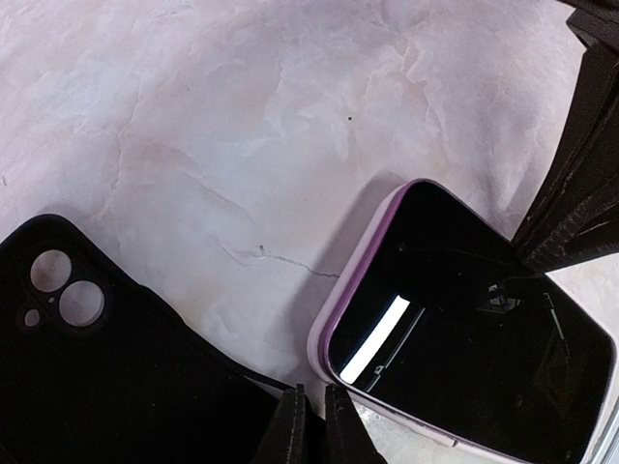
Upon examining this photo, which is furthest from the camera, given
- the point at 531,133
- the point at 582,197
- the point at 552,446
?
the point at 531,133

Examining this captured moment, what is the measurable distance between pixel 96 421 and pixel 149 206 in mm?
76

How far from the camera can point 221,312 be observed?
0.105 metres

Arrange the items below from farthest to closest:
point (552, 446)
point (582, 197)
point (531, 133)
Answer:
point (531, 133)
point (552, 446)
point (582, 197)

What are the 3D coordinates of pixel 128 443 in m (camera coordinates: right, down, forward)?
(-0.059, 0.068, 0.084)

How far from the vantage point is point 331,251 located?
0.379 ft

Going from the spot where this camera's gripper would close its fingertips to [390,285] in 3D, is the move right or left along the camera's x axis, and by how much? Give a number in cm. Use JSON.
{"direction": "right", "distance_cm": 2.2}

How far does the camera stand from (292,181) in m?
0.119

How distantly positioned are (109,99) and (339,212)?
0.104 m

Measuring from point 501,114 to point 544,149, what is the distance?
0.101 ft

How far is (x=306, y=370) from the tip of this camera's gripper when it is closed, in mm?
12

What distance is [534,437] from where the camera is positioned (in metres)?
0.096

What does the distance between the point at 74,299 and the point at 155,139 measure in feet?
0.212

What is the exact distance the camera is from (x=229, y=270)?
0.109 metres

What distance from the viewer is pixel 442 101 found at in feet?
0.461

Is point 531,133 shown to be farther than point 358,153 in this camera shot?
Yes

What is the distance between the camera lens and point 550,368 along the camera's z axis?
102 mm

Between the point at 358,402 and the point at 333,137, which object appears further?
the point at 333,137

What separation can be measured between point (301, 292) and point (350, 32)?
0.121 m

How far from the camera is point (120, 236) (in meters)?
0.105

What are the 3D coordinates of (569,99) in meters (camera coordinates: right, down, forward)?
(0.167, -0.086, 0.165)

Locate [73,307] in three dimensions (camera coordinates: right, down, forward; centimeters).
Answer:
(-8.1, 2.6, 9.5)

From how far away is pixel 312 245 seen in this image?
11.5cm

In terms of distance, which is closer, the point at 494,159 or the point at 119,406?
the point at 119,406

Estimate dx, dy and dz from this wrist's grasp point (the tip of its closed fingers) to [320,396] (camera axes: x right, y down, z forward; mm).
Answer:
(2, 3, 9)

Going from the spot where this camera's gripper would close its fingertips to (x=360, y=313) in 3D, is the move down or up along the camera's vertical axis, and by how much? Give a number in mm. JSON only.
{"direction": "up", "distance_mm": 28}
